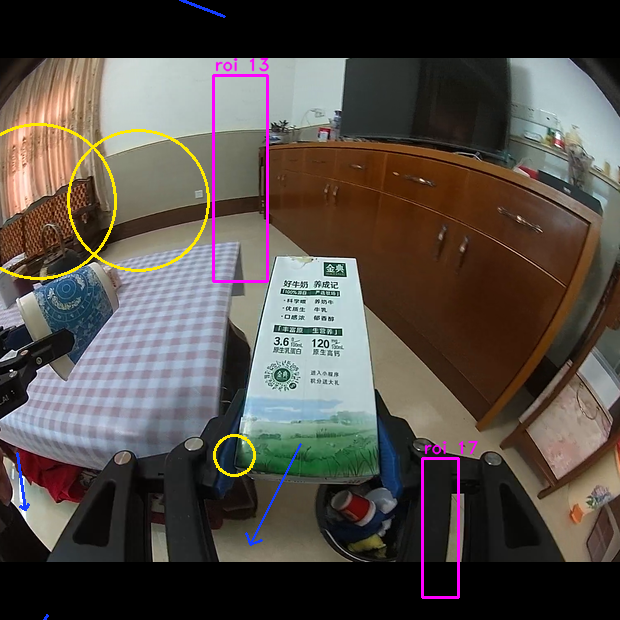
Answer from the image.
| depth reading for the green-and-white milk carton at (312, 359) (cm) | 11 |
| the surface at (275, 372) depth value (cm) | 10 |
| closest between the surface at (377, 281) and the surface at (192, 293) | surface at (192, 293) |
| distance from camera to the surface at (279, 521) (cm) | 44 |
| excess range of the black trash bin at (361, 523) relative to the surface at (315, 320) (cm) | 26 |
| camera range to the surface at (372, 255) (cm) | 106 |
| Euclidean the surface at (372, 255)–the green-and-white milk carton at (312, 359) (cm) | 103 |
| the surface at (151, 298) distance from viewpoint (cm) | 39 |
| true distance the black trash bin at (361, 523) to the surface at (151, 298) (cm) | 61 |
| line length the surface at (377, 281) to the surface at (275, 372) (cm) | 103 |
